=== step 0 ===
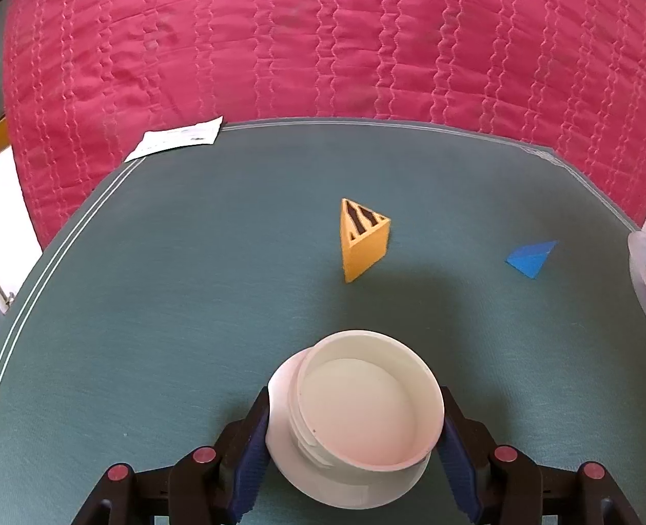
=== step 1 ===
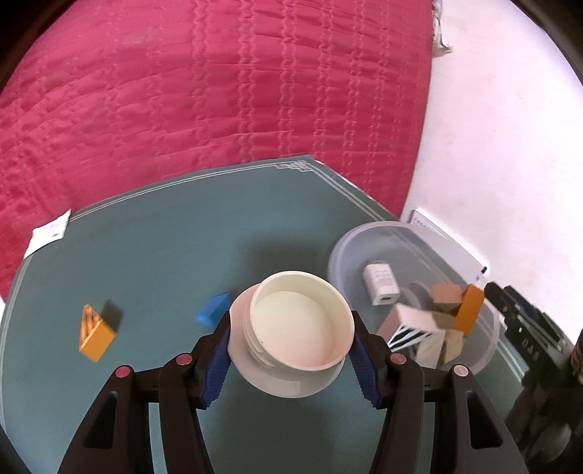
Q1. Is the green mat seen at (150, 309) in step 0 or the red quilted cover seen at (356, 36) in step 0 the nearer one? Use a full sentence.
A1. Comparing the green mat seen at (150, 309) in step 0 with the red quilted cover seen at (356, 36) in step 0, the nearer to the camera is the green mat.

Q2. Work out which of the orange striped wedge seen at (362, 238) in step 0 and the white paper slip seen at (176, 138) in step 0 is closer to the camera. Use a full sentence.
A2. Of the two, the orange striped wedge seen at (362, 238) in step 0 and the white paper slip seen at (176, 138) in step 0, the one nearest the camera is the orange striped wedge.

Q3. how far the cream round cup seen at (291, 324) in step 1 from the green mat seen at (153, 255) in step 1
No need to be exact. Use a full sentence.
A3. In the real scene, the cream round cup seen at (291, 324) in step 1 and the green mat seen at (153, 255) in step 1 are separated by 25 centimeters, point to point.

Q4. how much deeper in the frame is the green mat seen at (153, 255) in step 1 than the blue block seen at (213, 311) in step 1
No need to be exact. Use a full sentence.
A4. The green mat seen at (153, 255) in step 1 is more remote from the camera than the blue block seen at (213, 311) in step 1 by 7 centimeters.

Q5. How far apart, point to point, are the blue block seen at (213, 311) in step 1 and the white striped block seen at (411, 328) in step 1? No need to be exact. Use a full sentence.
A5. distance from the blue block seen at (213, 311) in step 1 to the white striped block seen at (411, 328) in step 1 is roughly 17 centimeters

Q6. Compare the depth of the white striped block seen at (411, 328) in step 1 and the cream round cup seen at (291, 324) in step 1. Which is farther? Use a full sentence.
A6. Measured from the camera, the farther of the white striped block seen at (411, 328) in step 1 and the cream round cup seen at (291, 324) in step 1 is the white striped block.

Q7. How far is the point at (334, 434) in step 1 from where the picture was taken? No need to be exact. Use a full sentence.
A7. The distance from the camera to the point at (334, 434) in step 1 is 13 centimeters.

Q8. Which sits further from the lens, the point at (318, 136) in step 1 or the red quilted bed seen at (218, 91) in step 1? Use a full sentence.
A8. In terms of distance to the camera, between the red quilted bed seen at (218, 91) in step 1 and the point at (318, 136) in step 1 the larger belongs to the point at (318, 136) in step 1.

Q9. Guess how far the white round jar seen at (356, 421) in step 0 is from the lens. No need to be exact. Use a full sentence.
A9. Seen from the camera, the white round jar seen at (356, 421) in step 0 lies at a depth of 8 centimeters.

